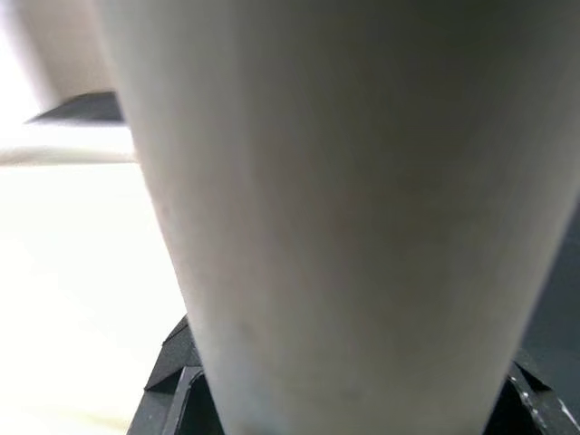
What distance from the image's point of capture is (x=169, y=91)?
0.148 feet

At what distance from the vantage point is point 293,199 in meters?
0.046

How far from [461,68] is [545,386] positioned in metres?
0.058

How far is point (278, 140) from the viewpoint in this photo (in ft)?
0.141

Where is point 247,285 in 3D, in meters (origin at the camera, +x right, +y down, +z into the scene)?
(-0.006, 0.010, 0.053)

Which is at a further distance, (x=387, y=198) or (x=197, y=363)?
(x=197, y=363)

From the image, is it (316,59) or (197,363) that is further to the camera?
(197,363)

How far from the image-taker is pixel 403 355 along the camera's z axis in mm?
55

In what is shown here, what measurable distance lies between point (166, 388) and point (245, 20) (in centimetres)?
6.0

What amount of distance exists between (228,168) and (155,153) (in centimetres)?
1.2

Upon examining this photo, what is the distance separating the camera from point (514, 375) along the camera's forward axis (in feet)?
0.213

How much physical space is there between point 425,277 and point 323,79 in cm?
2.9

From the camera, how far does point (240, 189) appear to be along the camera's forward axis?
0.046 meters

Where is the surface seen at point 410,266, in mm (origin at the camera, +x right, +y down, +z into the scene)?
(15, 7, 48)

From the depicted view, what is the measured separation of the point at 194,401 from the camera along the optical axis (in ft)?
0.206

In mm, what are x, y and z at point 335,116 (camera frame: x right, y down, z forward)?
(5, -11, 41)

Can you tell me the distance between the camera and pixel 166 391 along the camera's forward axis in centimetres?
6.4

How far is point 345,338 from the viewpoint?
5.4cm

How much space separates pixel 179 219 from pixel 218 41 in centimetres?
2.5

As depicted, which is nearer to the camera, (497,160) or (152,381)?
(497,160)

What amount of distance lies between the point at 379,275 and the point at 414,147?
0.056ft
